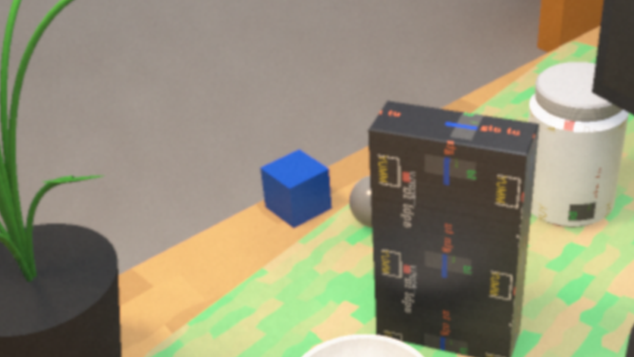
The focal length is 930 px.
In this picture, how far from the camera is the point at x=545, y=207? Use centimeters. Leave out the unit.
73.0

Depth to the point at x=41, y=309, please. Use centimeters. Leave out the unit.
55.5

The cube at pixel x=297, y=188 and the box at pixel x=451, y=226: distance? Use centimeters. Leave out the unit.
20.0

Let me know the depth of the jar at pixel x=574, y=147. Use centimeters. Leave out the unit.
68.8

The cube at pixel x=297, y=188 — depth? Use centimeters. Leave out the unit.
74.3

Depth reading at the box at pixel x=451, y=226? Use centimeters. Leave out the unit.
57.0

How far back from the lens is the point at x=614, y=175? Use centimeters. Leave out the unit.
71.4

